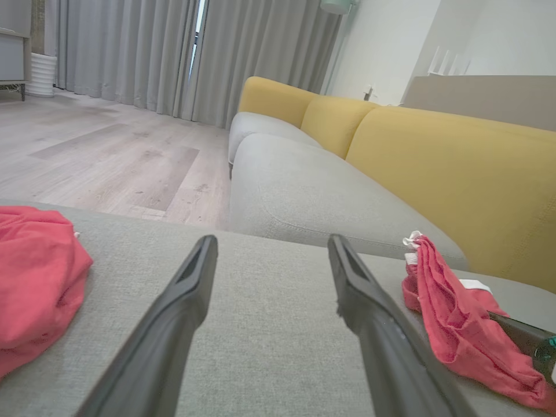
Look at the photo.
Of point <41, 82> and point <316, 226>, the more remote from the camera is point <41, 82>.
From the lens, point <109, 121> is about 2.30 m away.
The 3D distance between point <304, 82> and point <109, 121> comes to 2.19 m.
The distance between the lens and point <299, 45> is 3.29 m.
